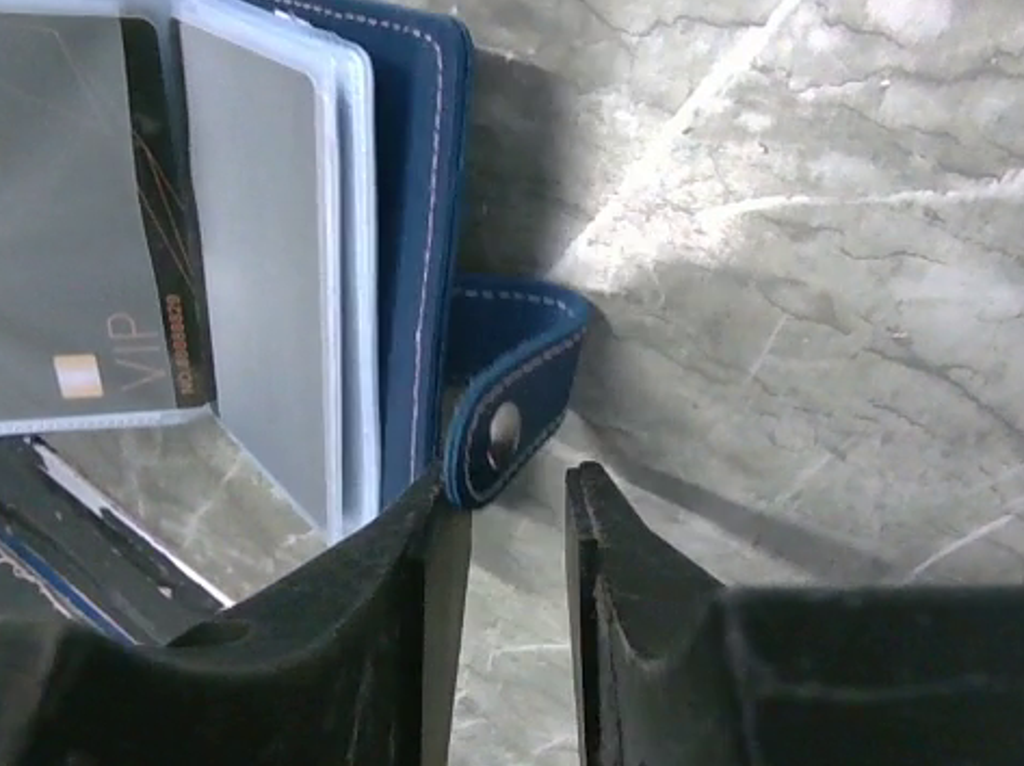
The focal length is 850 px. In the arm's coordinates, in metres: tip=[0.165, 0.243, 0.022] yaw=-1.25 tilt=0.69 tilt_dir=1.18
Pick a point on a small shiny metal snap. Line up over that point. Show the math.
Small shiny metal snap: at (503, 436)
Going straight down, the gripper lands at: (573, 433)
Gap right in the image ≈ 0.004 m
Gap up in the image ≈ 0.015 m
Image right, in the arm's axes = (cos(yaw), sin(yaw)) = (cos(-1.25), sin(-1.25)) = (0.315, -0.949)
Image up, in the arm's axes = (-sin(yaw), cos(yaw)) = (0.949, 0.315)
Move = gap right × image right + gap up × image up = 0.004 × (0.315, -0.949) + 0.015 × (0.949, 0.315) = (0.015, 0.001) m
Target = tip + move = (0.165, 0.243) + (0.015, 0.001) = (0.180, 0.244) m
Length of the move = √(0.015² + 0.001²) = 0.015 m
Lined up to begin with (within 0.02 m)? 0.015 < 0.02, so yes
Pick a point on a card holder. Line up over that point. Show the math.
Card holder: at (537, 349)
Going straight down, the gripper lands at: (573, 433)
Gap right in the image ≈ 0.005 m, ignoring height (the point only appears left of the landing spot because of the viewpoint)
Gap up in the image ≈ 0.027 m
Image right, in the arm's axes = (cos(yaw), sin(yaw)) = (cos(-1.25), sin(-1.25)) = (0.315, -0.949)
Image up, in the arm's axes = (-sin(yaw), cos(yaw)) = (0.949, 0.315)
Move = gap right × image right + gap up × image up = 0.005 × (0.315, -0.949) + 0.027 × (0.949, 0.315) = (0.027, 0.004) m
Target = tip + move = (0.165, 0.243) + (0.027, 0.004) = (0.192, 0.247) m
Length of the move = √(0.027² + 0.004²) = 0.027 m
Lined up to begin with (within 0.02 m)? 0.027 ≥ 0.02, so no
